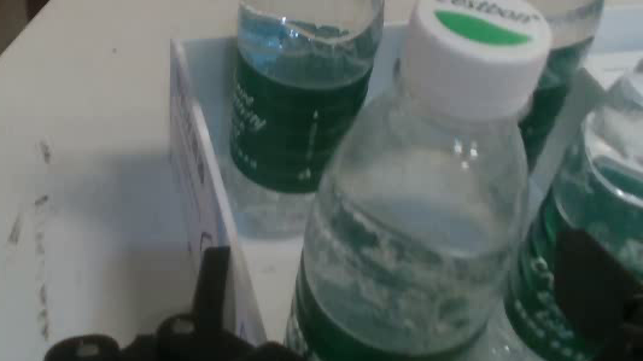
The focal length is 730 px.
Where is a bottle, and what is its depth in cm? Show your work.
Position in the image: (416, 222)
Endpoints: (336, 155), (524, 221)
Span in the image = √((524 − 336)² + (221 − 155)²) = 199 px
Physical span ≈ 5.1 cm
Depth = focal length × physical span / span in the image = 730 × 5.1 / 199 = 18.7 cm
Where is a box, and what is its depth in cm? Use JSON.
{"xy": [202, 63], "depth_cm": 34.9}
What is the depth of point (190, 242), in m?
0.35
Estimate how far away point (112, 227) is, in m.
0.36
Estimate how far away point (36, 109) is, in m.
0.42
